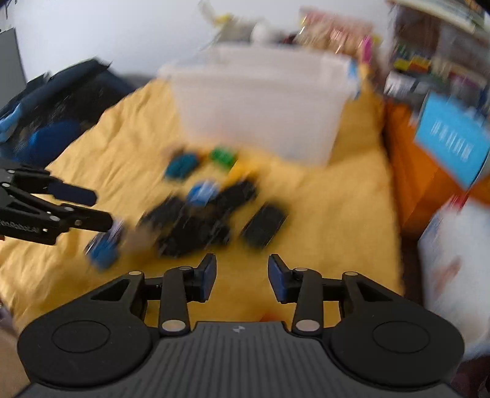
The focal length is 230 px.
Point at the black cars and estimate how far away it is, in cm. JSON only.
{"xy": [263, 227], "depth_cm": 22.9}
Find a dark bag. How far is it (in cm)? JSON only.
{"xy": [61, 101], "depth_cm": 45.2}
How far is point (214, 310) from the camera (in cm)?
18.1
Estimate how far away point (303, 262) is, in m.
0.208
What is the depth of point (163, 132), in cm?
39.3
